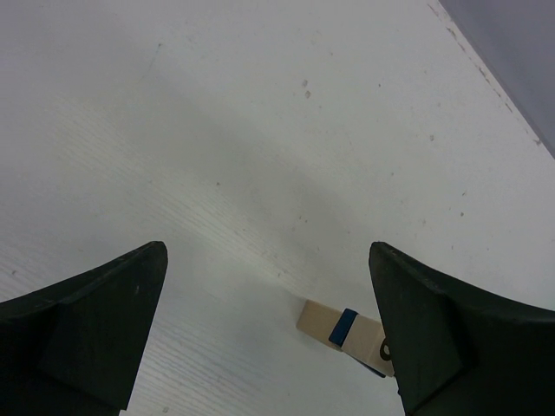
**Question:** How much further from the lens than the surface at (531, 315) is the surface at (425, 35)? Roughly is fine.
**Answer:** 0.37m.

**Question:** How much further from the lens than the surface at (29, 296) is the surface at (238, 345)? Roughly is fine.
**Answer:** 0.22m.

**Question:** How much further from the lens than the surface at (351, 172) is the surface at (484, 220)? Roughly is fine.
**Answer:** 0.10m.

**Question:** Let me check the distance from the surface at (435, 266) to the surface at (531, 315). Roughly is fine.
**Answer:** 0.39m.

**Question:** The surface at (484, 220) is how far from the surface at (351, 172)? Roughly is fine.
**Answer:** 0.24m.

**Question:** How far is the surface at (238, 345) to the surface at (29, 296)? Roughly is fine.
**Answer:** 0.25m.

**Question:** Say the depth of the surface at (435, 266). Roughly is fine.
**Answer:** 0.42m.

